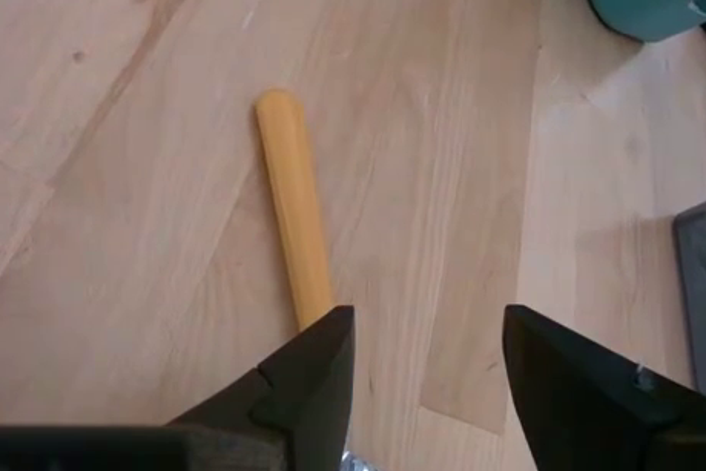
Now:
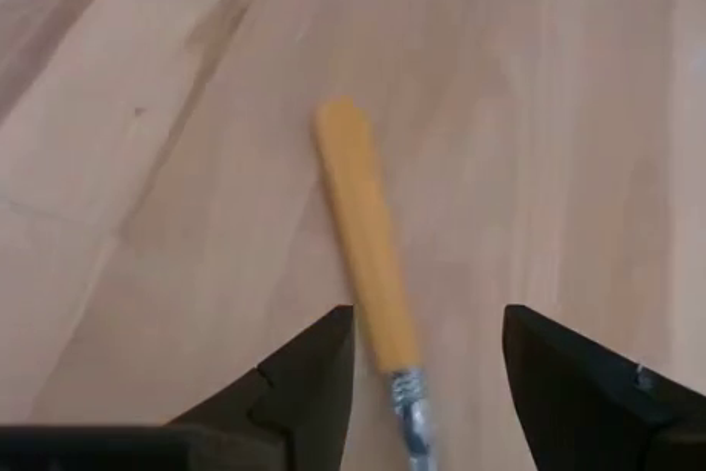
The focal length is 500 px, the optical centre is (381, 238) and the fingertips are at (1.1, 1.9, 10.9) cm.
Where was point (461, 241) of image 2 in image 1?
[371, 240]
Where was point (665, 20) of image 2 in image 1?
[528, 79]
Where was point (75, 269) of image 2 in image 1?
[1, 213]
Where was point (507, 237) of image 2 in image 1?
[406, 238]
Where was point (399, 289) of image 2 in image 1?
[325, 276]
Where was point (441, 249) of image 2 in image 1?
[356, 246]
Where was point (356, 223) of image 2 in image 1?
[293, 209]
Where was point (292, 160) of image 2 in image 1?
[233, 138]
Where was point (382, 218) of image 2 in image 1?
[314, 209]
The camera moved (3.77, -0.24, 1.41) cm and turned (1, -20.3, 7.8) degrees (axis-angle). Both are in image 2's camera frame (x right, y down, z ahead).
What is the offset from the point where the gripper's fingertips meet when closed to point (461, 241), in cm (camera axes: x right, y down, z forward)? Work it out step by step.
In image 1: (371, 240)
Lens distortion: small
With the camera's turn undone = (371, 240) rotated by (-1, 20.3, -7.8) degrees = (555, 238)
Parallax in x = 555 − 461 = 94 px
Pixels from centre = 555 − 381 = 174 px
Depth = (focal length × move right − pixels from centre × move ahead) ÷ parallax = (500 × 3.77 − 174 × 1.41) ÷ 94 = (1885 − 245.34) ÷ 94 = 1639.66 ÷ 94 = 17.4 cm
Right of the camera = (x − centre x) × depth ÷ focal length = (461 − 381) × 17.4 ÷ 500 = 2.8 cm
Down from the camera = (y − centre y) × depth ÷ focal length = (241 − 238) × 17.4 ÷ 500 = 0.1 cm
From the fingertips = (right, down, depth) − fingertips = (2.8, 0.1, 17.4) − (1.1, 1.9, 10.9) = (1.7, -1.8, 6.5) cm
If I closed now, would that point be between the fingertips? no
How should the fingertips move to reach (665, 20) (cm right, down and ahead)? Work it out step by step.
In image 1: (528, 79)
Lens distortion: small
With the camera's turn undone = (528, 79) rotated by (-1, 20.3, -7.8) degrees = (722, 25)
Parallax in x = 722 − 665 = 57 px
Pixels from centre = 722 − 381 = 341 px
Depth = (focal length × move right − pixels from centre × move ahead) ÷ parallax = (500 × 3.77 − 341 × 1.41) ÷ 57 = (1885 − 480.81) ÷ 57 = 1404.19 ÷ 57 = 24.6 cm
Right of the camera ≈ 14.2 cm
Down from the camera ≈ -10.9 cm
From the fingertips = (right, down, depth) − fingertips = (14.2, -10.9, 24.6) − (1.1, 1.9, 10.9) = (13.1, -12.8, 13.7) cm
If I closed now, would that point be between the fingertips? no
